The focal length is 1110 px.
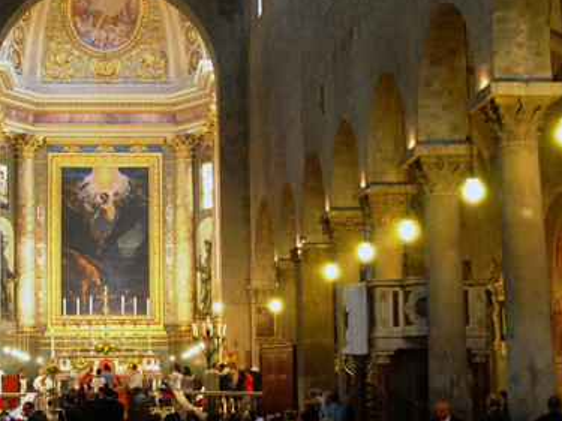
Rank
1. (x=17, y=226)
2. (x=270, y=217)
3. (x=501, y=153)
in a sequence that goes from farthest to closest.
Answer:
1. (x=17, y=226)
2. (x=270, y=217)
3. (x=501, y=153)

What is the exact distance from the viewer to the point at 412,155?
15.2 metres

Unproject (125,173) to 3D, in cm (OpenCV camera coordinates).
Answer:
(-612, -147, 4342)

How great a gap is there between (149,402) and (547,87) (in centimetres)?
1231

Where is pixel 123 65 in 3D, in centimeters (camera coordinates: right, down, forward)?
(-614, -565, 4327)

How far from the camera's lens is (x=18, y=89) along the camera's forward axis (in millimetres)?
41336

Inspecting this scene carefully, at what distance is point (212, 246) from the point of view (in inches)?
1617

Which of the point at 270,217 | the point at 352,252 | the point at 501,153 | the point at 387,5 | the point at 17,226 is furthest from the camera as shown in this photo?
the point at 17,226

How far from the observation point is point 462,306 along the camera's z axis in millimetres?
15007

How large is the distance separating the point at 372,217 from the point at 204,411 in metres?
6.78

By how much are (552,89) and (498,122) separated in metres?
0.66

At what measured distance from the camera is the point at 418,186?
16.6m

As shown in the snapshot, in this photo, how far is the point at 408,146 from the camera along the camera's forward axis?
51.2 ft

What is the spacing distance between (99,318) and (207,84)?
31.9 ft

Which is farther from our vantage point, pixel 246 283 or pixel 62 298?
pixel 62 298

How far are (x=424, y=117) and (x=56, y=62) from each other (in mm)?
29921

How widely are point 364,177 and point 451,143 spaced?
3.14 m

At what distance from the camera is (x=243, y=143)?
3213 centimetres

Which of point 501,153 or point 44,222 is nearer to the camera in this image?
point 501,153

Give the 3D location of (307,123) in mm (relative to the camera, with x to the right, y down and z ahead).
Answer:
(526, -1760, 22936)

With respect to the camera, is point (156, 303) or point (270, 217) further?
point (156, 303)

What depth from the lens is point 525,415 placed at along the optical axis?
1195 cm

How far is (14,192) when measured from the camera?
1648 inches
